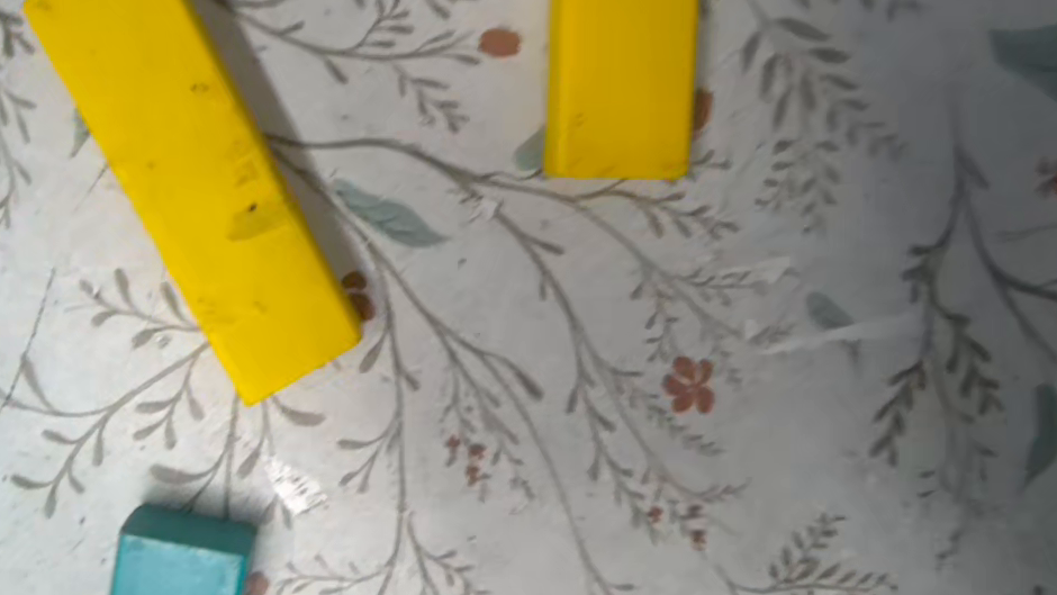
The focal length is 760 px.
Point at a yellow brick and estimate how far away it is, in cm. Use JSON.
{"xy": [118, 26], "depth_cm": 15.3}
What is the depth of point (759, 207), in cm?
18.3
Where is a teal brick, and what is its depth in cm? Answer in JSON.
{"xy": [186, 556], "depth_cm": 17.1}
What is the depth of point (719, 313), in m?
0.186
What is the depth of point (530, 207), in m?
0.179
